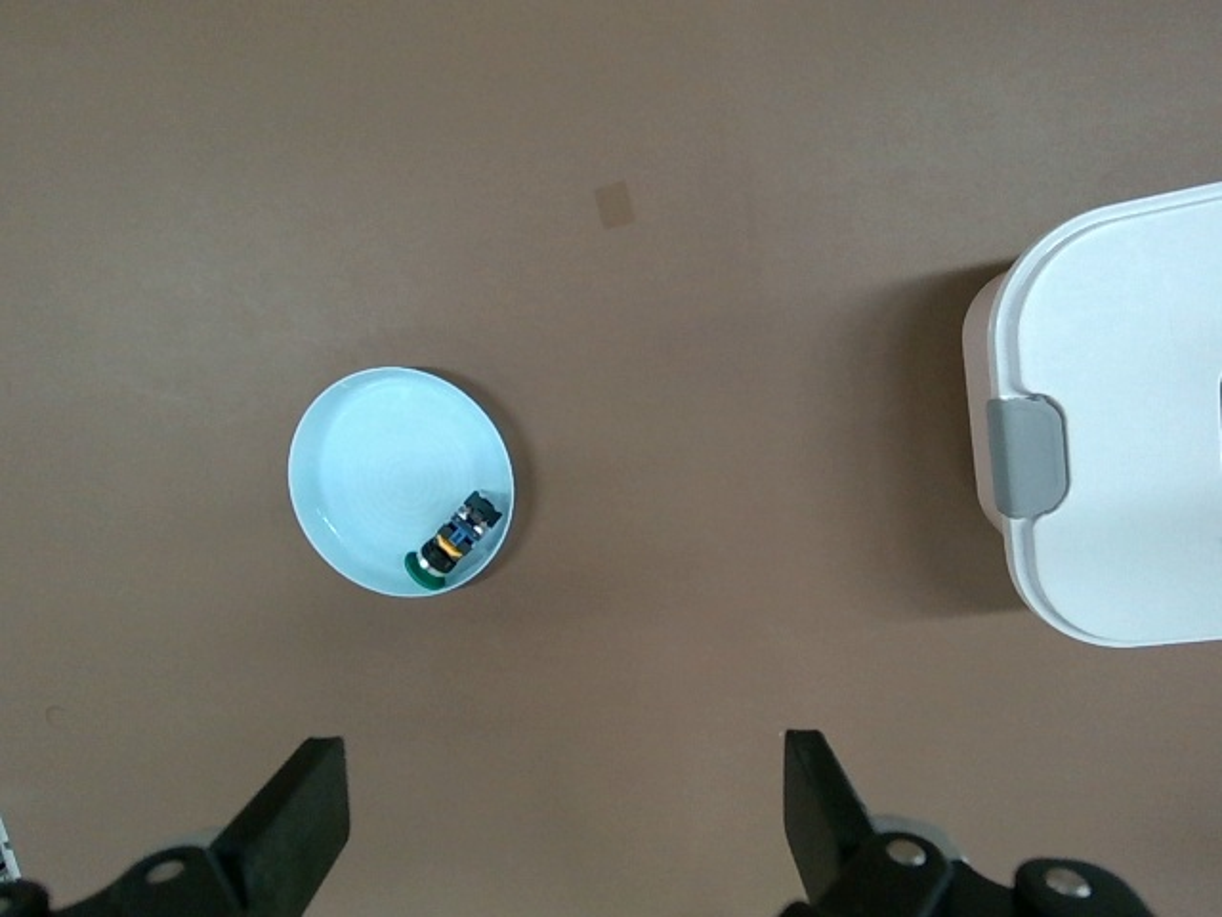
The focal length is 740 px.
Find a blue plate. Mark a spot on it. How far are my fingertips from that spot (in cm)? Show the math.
Where the fingertips would meet: pixel (570, 746), depth: about 16.4 cm
Blue plate: pixel (392, 447), depth: about 59.0 cm
Forward = object depth - fingertip depth = 59.0 - 16.4 = 42.6 cm
Right of the fingertips: about -16.9 cm
Down from the fingertips: about -7.7 cm
Straight-line distance = sqrt(forward^2 + right^2 + down^2) = sqrt(42.6^2 + (-16.9)^2 + (-7.7)^2) = 46.5 cm
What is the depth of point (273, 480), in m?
0.611
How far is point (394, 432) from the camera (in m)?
0.587
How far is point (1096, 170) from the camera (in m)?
0.494
